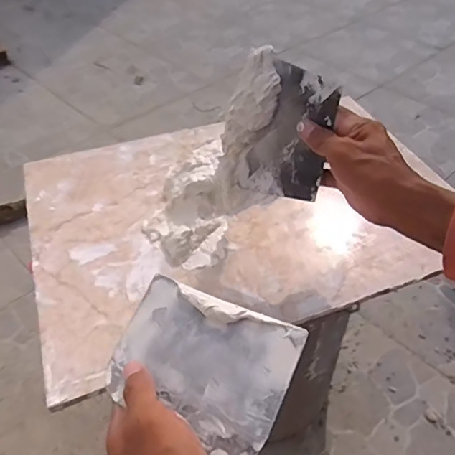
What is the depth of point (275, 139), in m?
0.475
